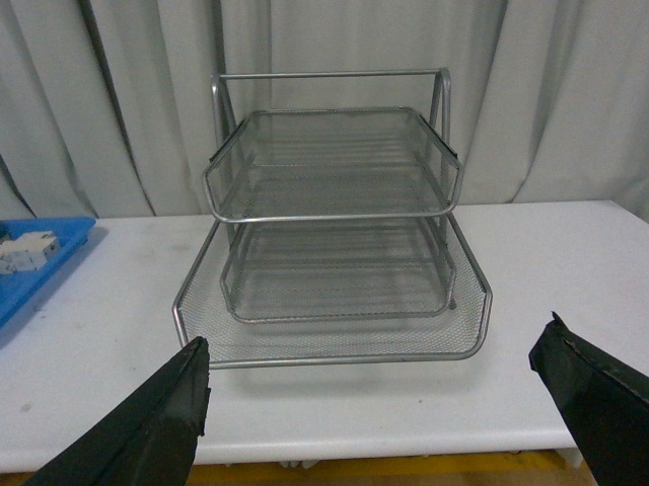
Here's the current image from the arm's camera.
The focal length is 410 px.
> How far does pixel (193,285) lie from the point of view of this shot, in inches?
14 inches
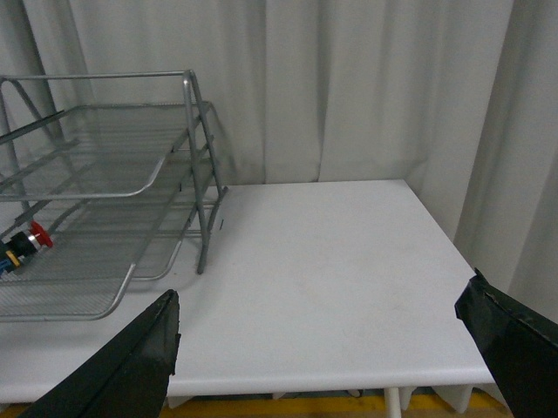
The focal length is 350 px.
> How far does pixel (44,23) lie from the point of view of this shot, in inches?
23 inches
